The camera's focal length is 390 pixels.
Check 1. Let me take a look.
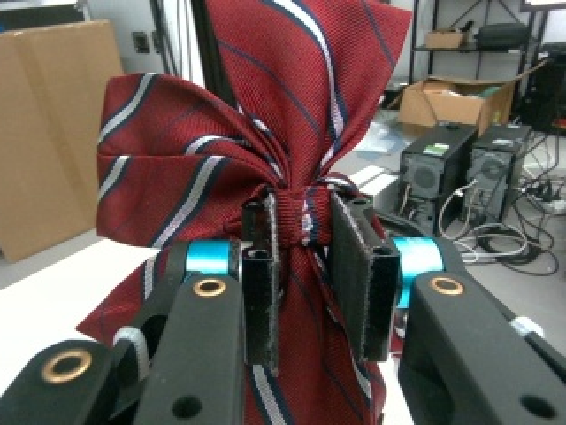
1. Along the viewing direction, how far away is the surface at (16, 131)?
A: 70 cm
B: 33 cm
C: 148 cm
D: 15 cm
C
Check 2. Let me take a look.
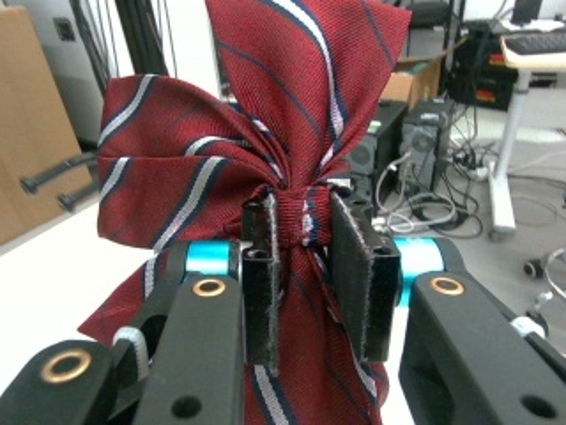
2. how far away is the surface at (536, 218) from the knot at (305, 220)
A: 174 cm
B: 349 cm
A
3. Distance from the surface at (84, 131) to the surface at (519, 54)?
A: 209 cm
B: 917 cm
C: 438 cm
A
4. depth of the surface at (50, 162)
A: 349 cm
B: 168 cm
B
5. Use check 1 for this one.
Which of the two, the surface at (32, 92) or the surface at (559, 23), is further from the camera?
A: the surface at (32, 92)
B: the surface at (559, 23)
B
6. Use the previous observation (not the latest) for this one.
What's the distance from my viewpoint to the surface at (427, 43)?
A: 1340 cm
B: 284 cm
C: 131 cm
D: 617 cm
B
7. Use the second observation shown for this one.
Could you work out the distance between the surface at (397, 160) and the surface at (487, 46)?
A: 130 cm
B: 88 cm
A
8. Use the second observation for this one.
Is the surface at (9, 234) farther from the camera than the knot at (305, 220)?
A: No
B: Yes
B
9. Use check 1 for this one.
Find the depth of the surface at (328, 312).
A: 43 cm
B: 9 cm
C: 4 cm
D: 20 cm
B
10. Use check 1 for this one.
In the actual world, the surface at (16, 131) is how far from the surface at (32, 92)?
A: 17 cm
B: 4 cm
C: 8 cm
A
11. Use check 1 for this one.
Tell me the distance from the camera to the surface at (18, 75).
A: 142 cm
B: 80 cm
A
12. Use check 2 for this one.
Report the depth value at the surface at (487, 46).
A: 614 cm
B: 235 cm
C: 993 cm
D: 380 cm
B
